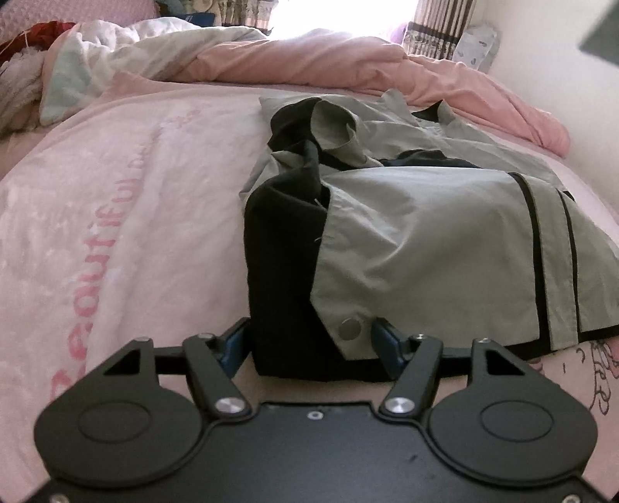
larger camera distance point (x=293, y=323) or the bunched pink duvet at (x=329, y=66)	The bunched pink duvet at (x=329, y=66)
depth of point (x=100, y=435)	1.6 in
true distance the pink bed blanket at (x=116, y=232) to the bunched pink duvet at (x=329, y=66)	26.5 in
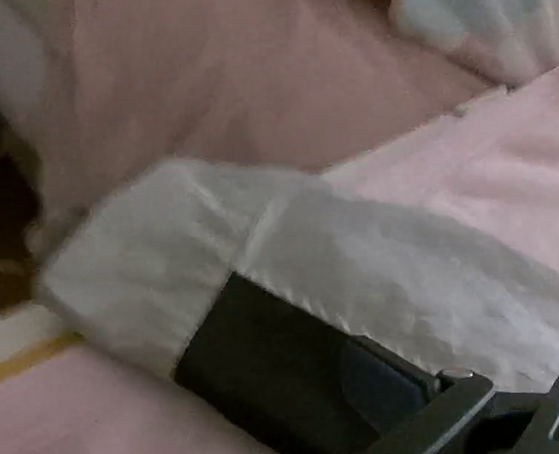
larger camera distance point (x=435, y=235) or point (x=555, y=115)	Point (x=555, y=115)
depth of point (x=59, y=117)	19.3 in
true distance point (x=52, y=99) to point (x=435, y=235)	15.3 in
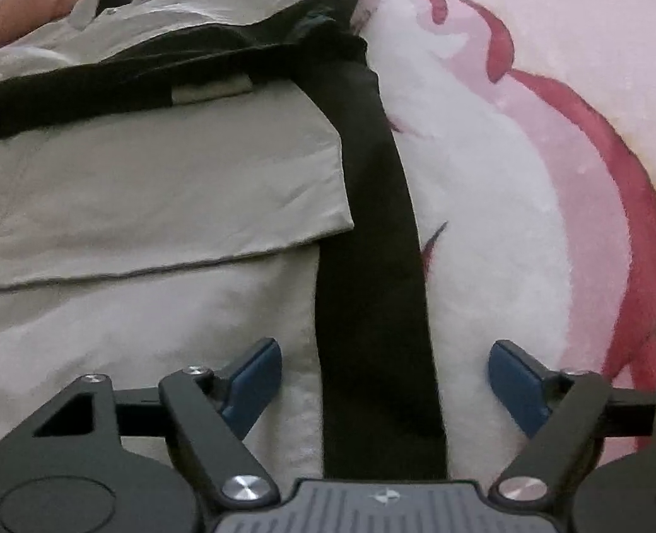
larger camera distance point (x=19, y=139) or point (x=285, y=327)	Point (x=19, y=139)
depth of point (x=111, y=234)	7.6 in
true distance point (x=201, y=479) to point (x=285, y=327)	3.4 in
